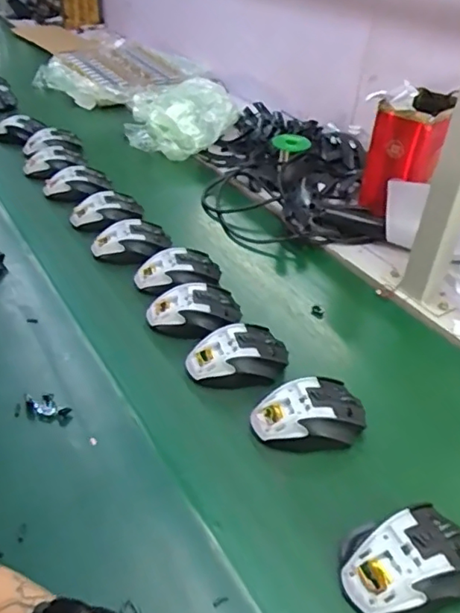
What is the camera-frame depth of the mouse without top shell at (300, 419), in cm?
58.3
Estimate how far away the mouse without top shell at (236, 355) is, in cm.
65.3
